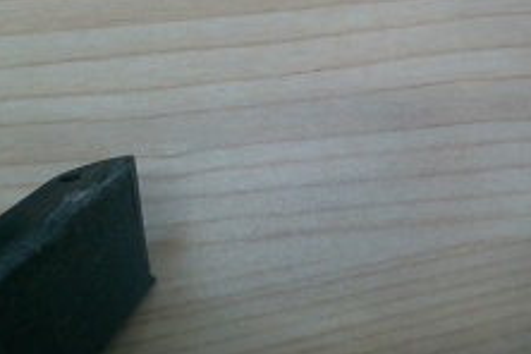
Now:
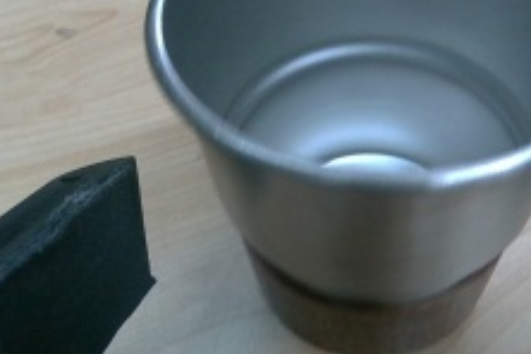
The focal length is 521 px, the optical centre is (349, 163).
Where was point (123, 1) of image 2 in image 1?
out of view
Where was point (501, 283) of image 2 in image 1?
out of view
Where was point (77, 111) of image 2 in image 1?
out of view
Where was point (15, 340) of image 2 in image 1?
on the gripper
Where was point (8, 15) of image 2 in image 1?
out of view
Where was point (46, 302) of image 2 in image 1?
on the gripper
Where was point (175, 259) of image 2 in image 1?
out of view
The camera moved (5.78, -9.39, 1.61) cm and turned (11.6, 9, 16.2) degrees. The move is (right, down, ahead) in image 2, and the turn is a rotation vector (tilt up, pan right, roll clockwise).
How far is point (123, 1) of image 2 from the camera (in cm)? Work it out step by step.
In image 1: out of view, so can't triangulate
Estimated depth ≈ 22.4 cm
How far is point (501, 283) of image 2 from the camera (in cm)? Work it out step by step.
In image 1: out of view, so can't triangulate
Estimated depth ≈ 14.8 cm
